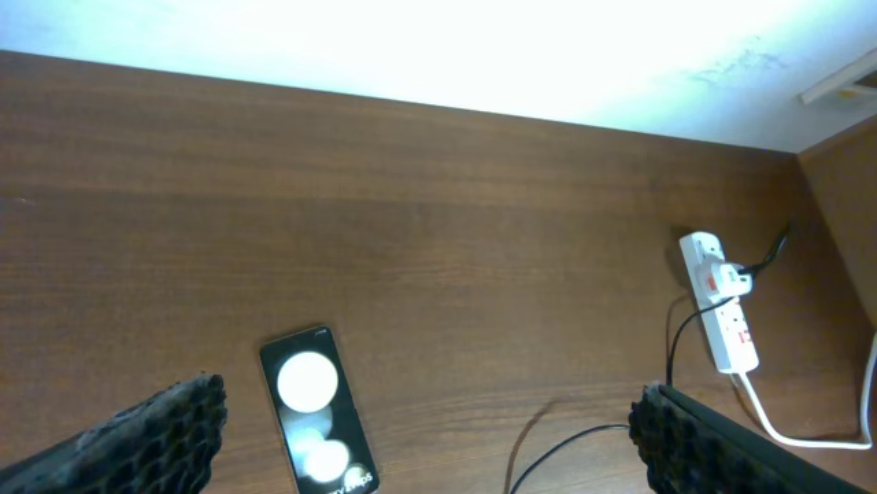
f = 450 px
Prompt: how do i move the hand so it points straight at the phone, left/right and up/down
Response: Roughly 115mm left and 259mm down.

Prompt: Would the gripper still be short of the phone after advancing 400mm in the direction it points?
Response: no

